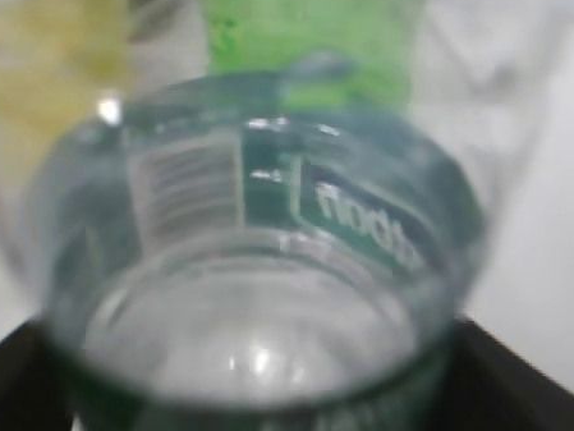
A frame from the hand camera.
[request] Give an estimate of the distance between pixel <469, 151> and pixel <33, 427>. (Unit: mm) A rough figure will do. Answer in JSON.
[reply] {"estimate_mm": 158}
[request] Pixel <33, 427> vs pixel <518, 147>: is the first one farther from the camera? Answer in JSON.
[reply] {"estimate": false}
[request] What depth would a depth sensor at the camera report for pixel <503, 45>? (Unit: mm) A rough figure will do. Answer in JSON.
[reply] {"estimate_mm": 263}
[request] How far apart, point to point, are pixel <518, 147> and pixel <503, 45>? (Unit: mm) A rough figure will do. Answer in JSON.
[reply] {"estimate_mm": 73}
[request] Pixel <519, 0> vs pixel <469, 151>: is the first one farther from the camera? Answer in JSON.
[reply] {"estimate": true}
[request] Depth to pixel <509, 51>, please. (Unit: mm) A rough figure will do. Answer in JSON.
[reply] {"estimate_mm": 259}
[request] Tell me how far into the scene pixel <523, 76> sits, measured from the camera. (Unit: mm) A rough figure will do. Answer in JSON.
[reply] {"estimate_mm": 244}
